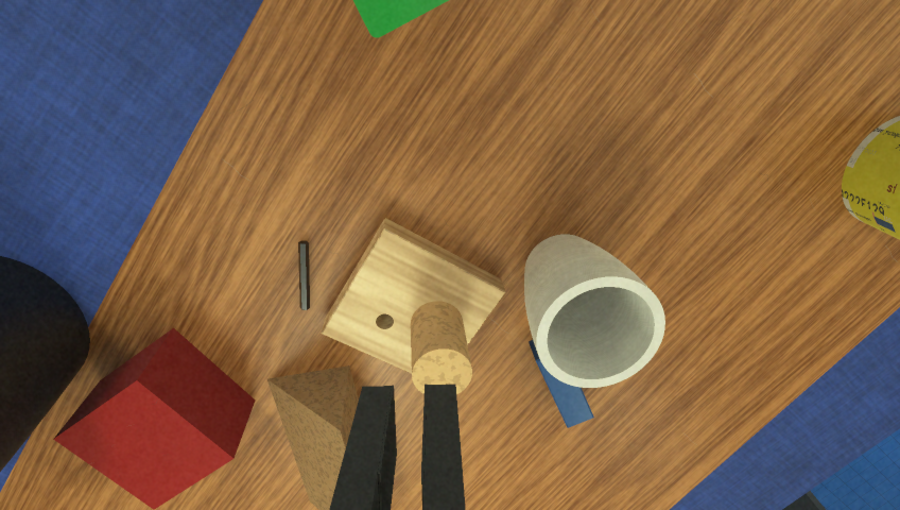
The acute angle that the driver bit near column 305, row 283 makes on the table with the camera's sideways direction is 85°.
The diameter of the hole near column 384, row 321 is 0.9 centimeters.
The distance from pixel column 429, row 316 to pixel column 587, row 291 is 8.4 centimeters.
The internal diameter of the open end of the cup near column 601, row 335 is 4.5 centimeters.
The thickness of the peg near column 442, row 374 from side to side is 2.6 centimeters.
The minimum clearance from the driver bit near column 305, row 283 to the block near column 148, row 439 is 5.9 centimeters.
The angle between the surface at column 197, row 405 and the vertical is 0°.
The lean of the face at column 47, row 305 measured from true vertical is 3°.
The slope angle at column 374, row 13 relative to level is 0°.
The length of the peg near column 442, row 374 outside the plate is 4.1 centimeters.
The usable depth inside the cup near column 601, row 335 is 5.8 centimeters.
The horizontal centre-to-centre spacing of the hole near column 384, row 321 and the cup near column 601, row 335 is 9.3 centimeters.
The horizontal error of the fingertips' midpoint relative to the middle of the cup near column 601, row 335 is 8.2 centimeters.
